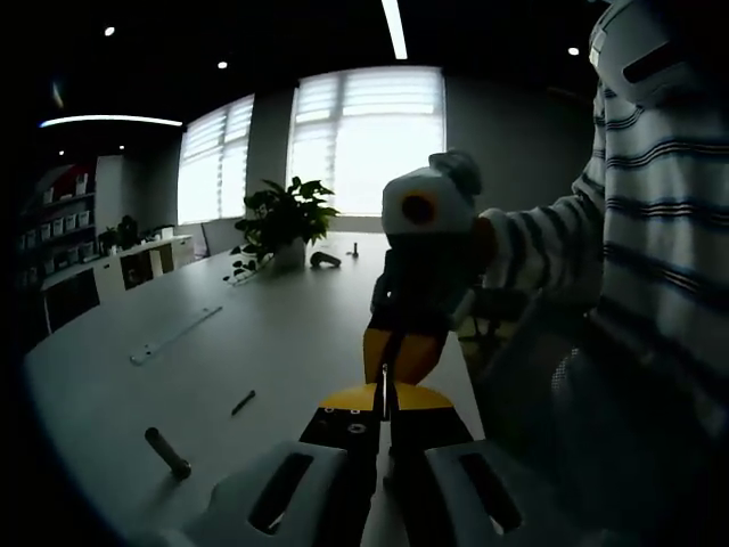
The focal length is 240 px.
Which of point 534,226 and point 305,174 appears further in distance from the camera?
point 305,174

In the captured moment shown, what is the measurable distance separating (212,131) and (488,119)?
3.746 meters

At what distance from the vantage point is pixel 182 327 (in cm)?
40.5

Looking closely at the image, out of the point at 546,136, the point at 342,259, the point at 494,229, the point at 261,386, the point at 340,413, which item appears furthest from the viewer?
the point at 546,136

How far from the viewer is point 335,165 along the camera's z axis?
2404 mm

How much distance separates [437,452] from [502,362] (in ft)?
0.950

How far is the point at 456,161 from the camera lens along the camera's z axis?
0.171 metres

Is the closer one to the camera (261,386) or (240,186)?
(261,386)

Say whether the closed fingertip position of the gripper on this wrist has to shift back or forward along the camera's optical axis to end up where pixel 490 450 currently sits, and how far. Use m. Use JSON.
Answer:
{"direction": "back", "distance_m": 0.063}

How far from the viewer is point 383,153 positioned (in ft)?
7.577

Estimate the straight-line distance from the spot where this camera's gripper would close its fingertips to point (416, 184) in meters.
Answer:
0.139

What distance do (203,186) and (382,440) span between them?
3979mm

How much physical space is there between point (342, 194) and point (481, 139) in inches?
63.88

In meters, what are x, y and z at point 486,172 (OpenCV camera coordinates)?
(1.097, -1.115, 2.181)

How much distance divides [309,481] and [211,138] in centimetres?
413.1

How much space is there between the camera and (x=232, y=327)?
0.442m

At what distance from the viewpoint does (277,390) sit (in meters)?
0.293

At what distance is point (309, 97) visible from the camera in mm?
2188

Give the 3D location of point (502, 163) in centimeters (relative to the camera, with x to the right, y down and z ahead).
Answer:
(128.0, -122.7, 211.8)

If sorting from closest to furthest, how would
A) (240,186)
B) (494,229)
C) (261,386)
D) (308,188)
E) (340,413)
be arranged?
(340,413), (494,229), (261,386), (308,188), (240,186)

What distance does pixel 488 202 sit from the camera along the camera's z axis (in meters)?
2.269

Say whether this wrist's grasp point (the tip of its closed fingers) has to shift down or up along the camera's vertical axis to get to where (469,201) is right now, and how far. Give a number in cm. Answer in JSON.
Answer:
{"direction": "up", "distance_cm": 12.0}

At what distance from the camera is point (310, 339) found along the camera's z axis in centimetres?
43.3

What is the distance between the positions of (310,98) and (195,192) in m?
2.259

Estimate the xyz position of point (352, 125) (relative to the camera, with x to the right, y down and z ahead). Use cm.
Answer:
(-31.9, -167.7, 225.0)

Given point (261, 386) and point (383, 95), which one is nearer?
point (261, 386)

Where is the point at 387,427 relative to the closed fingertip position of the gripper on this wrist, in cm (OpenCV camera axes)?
(0.4, 11.6, 13.1)
